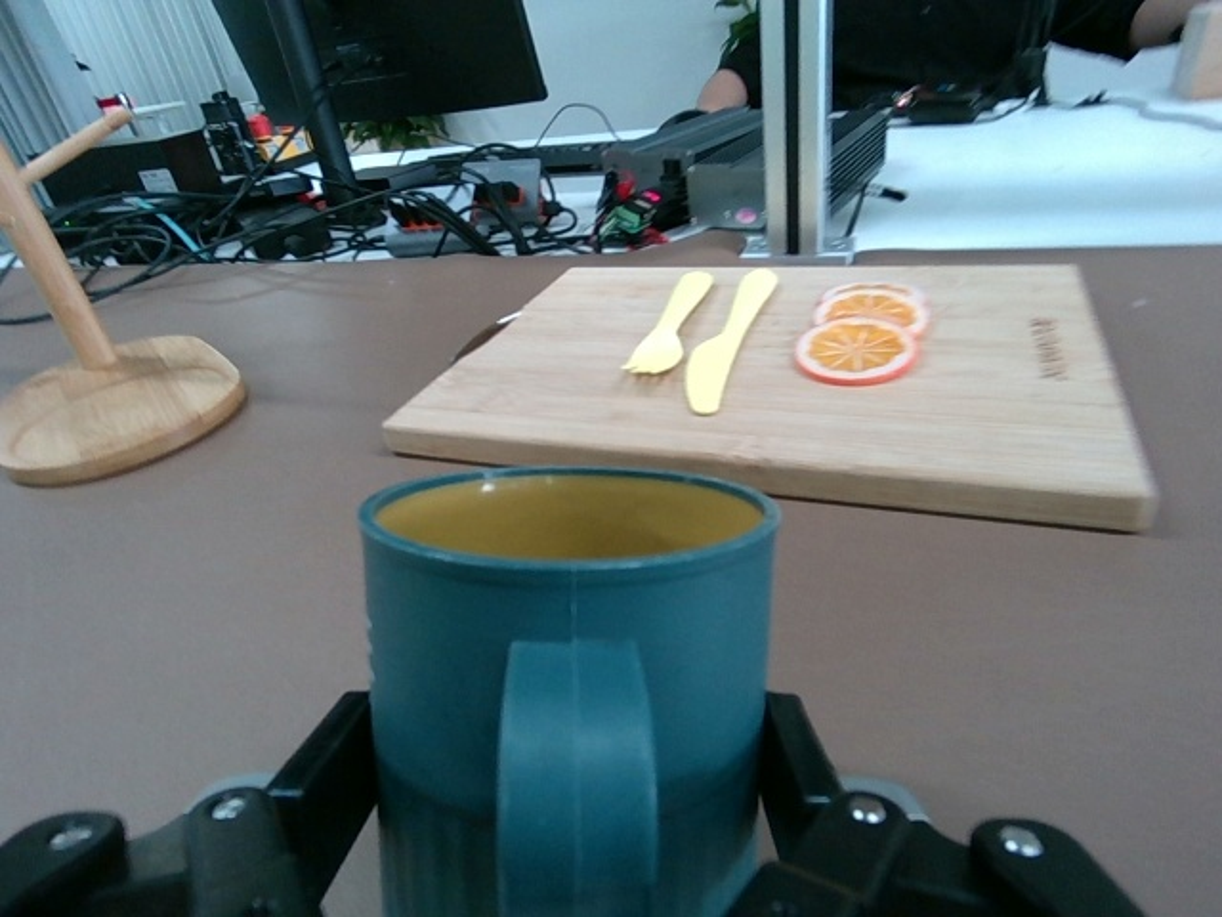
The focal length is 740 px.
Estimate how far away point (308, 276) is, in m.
0.703
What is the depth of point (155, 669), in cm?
26.6
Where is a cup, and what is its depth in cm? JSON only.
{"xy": [571, 652], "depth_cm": 10.8}
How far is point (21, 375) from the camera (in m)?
0.570
